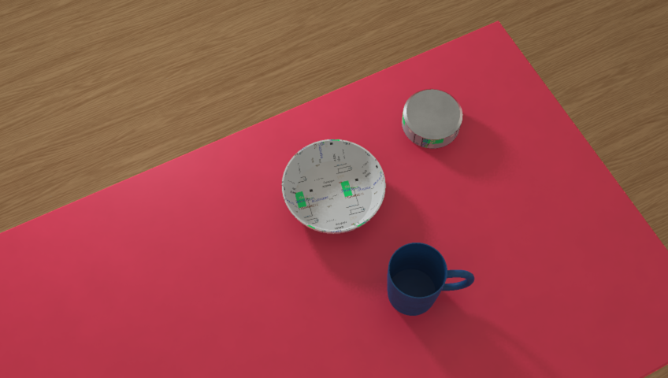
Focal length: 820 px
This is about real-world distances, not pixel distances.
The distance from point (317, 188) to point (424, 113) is 19 cm.
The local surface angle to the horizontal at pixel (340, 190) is 0 deg.
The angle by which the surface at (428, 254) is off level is 88 deg.
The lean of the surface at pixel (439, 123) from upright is 90 deg.
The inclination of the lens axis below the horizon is 64 deg.
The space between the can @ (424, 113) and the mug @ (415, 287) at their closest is 18 cm.
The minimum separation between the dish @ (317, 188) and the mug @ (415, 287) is 7 cm.
